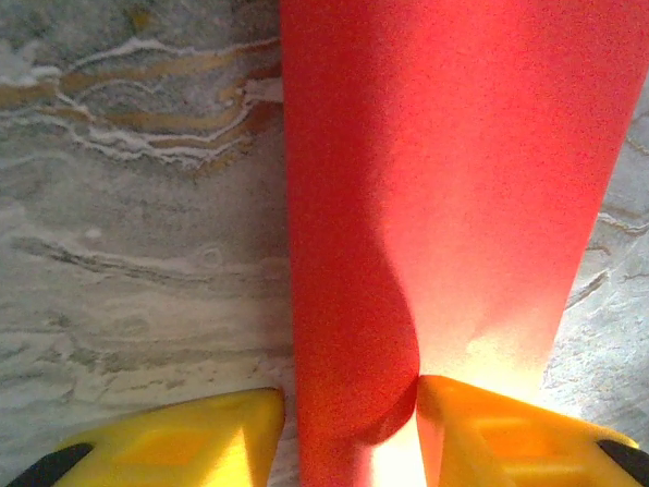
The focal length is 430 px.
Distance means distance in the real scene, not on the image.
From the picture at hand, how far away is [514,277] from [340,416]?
55 mm

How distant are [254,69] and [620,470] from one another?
0.073 metres

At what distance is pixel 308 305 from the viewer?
81mm

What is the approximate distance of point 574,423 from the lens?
67 millimetres

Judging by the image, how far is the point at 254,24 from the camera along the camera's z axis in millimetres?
56

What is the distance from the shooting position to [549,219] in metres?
0.102

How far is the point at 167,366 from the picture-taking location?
0.075 meters

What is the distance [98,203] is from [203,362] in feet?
0.113

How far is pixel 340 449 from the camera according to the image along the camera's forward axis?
10.1 cm

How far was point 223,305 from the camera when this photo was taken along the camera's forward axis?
7.4cm

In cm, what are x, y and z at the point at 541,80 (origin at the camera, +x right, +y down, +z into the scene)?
(4.3, -3.2, 8.3)

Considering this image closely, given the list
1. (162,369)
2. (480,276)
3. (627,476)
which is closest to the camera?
(627,476)

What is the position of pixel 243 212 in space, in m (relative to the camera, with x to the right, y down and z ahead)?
(-0.013, -0.005, 0.068)

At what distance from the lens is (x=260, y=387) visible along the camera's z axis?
3.44 inches

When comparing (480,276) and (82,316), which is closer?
(82,316)

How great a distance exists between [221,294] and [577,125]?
84 mm

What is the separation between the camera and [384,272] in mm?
84

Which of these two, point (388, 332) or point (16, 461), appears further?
point (388, 332)

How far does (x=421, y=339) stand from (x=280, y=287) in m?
0.040

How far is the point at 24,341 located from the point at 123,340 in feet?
0.043

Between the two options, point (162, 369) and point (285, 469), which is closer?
point (162, 369)

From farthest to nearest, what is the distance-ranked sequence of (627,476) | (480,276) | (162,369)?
1. (480,276)
2. (162,369)
3. (627,476)

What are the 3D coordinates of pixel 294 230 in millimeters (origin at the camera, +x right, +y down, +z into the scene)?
(-5, -2, 73)
